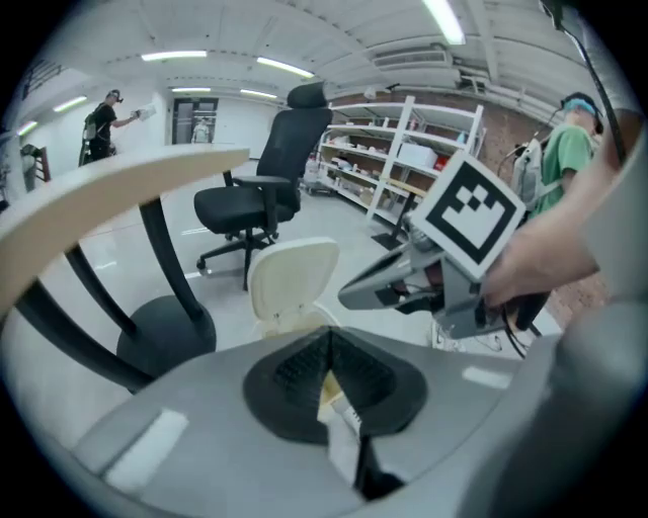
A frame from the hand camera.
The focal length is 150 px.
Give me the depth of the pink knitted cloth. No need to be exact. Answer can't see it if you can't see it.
can't see it

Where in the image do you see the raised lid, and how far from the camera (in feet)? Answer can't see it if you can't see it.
(295, 284), 1 foot

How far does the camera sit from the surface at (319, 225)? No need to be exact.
6 feet

